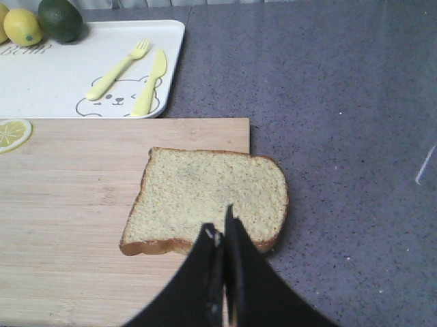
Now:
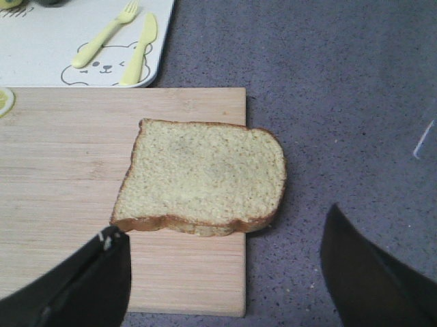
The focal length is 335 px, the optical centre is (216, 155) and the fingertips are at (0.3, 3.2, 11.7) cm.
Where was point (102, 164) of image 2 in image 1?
[113, 190]
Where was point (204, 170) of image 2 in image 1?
[210, 196]
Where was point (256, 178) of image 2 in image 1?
[259, 203]
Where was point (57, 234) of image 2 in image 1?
[68, 257]
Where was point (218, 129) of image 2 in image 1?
[224, 157]
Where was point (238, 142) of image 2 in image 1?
[242, 168]
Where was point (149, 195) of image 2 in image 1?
[157, 220]
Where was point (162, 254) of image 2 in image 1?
[168, 276]
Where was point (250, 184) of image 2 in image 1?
[254, 209]
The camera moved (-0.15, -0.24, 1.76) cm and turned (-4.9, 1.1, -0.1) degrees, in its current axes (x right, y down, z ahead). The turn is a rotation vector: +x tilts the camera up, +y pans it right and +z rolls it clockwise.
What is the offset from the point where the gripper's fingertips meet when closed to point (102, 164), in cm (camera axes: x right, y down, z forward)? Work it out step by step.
In image 1: (113, 190)
Lens distortion: small
Corrected for the turn = (113, 190) rotated by (4.9, -1.1, 0.1) degrees = (106, 161)
Disparity in x = 106 - 102 = 4 px, too small to triangulate
Depth by eye ≈ 32.8 cm
Right of the camera ≈ -11.0 cm
Down from the camera ≈ 0.9 cm
Offset = (right, down, depth) - fingertips = (-11.0, 0.9, 32.8) - (0.3, 3.2, 11.7) = (-11.3, -2.3, 21.1) cm
If I closed now, would that point be between the fingertips? no
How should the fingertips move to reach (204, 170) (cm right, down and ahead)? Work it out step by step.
In image 1: (210, 196)
Lens distortion: small
Corrected for the turn = (210, 196) rotated by (4.9, -1.1, 0.1) degrees = (204, 167)
Disparity in y = 167 - 170 = -3 px, too small to triangulate
Depth by eye ≈ 29.3 cm
Right of the camera = (x - centre x) · depth / focal length = (204 - 216) · 29.3 / 335 = -1.0 cm
Down from the camera = (y - centre y) · depth / focal length = (170 - 155) · 29.3 / 335 = 1.3 cm
Offset = (right, down, depth) - fingertips = (-1.0, 1.3, 29.3) - (0.3, 3.2, 11.7) = (-1.3, -1.9, 17.6) cm
If I closed now, would that point be between the fingertips? no
